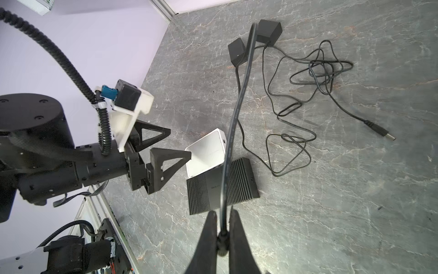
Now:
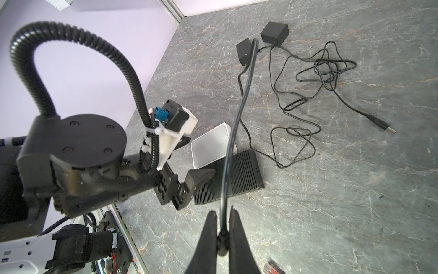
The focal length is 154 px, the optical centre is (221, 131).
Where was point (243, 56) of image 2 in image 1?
[235, 57]
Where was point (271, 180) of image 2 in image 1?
[266, 189]
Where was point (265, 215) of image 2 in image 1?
[261, 226]
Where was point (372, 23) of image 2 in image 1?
[369, 20]
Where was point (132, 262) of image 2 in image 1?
[131, 270]
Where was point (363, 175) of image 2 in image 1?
[360, 184]
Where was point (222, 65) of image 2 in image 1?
[214, 66]
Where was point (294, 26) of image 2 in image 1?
[287, 23]
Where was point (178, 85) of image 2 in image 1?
[170, 88]
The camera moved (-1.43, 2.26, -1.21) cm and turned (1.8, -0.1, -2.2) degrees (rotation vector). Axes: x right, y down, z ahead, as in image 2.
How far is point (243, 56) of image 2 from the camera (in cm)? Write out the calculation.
Match in image 1: (235, 57)
Lens distortion: small, but non-square pixels can throw off triangulation
Depth ≈ 36.6 cm
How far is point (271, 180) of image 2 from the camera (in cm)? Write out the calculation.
Match in image 1: (266, 189)
Lens distortion: small
With the camera's turn undone = (266, 189) rotated by (-1.8, 0.1, 2.2) degrees = (264, 196)
Disparity in y = 196 − 180 = 16 px
Pixels from centre = 196 − 131 = 65 px
Depth = (focal length × move down − pixels from centre × move ahead) ÷ disparity = (154 × 2.26 − 65 × (-1.21)) ÷ 16 = (348.04 − (-78.65)) ÷ 16 = 426.69 ÷ 16 = 26.7 cm
